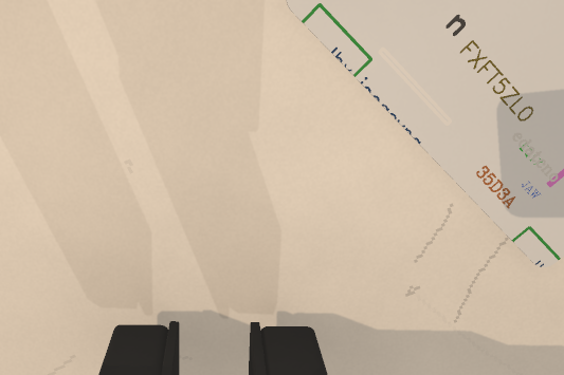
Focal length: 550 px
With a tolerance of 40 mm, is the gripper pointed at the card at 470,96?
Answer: nope
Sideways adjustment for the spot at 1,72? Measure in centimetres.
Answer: 4.3 cm left
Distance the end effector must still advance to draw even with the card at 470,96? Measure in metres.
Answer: about 0.007 m
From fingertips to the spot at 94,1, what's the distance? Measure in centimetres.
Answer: about 8.1 cm
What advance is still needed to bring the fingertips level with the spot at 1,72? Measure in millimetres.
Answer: about 10 mm
